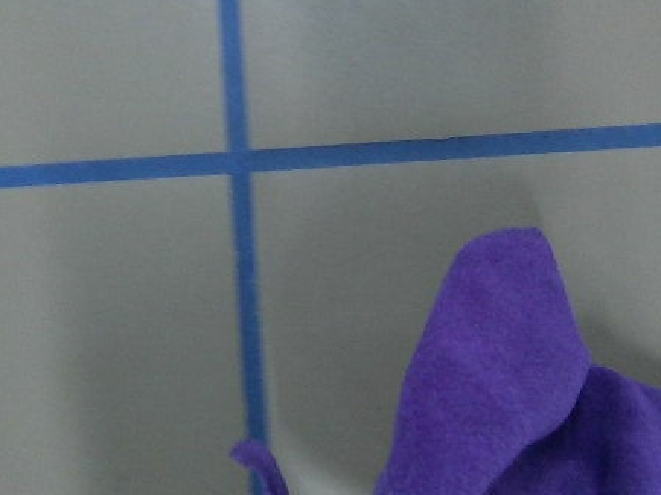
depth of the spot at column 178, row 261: 35.8 cm.
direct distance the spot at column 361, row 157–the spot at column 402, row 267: 5.9 cm.
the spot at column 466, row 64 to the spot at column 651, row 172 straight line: 10.4 cm.
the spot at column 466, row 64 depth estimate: 35.0 cm.
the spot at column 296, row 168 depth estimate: 35.6 cm.
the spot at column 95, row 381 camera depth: 36.3 cm.
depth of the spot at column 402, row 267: 35.0 cm.
